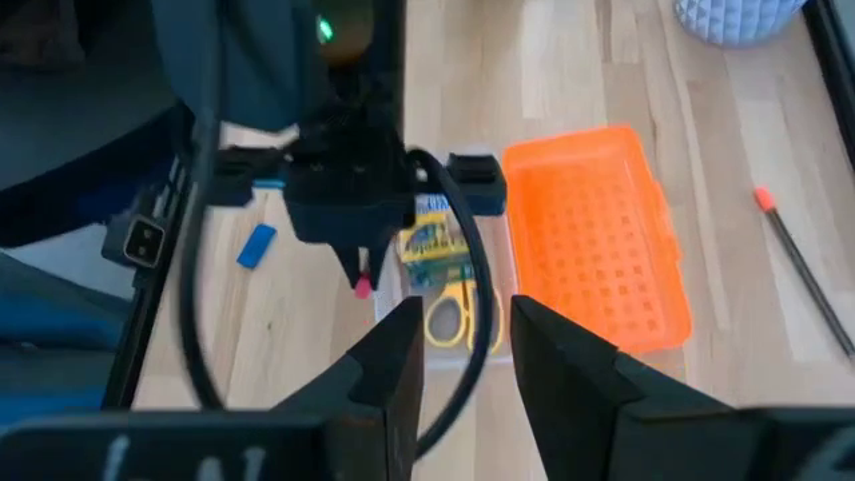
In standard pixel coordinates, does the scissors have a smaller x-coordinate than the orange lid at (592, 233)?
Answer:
yes
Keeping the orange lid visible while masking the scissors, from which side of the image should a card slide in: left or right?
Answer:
left
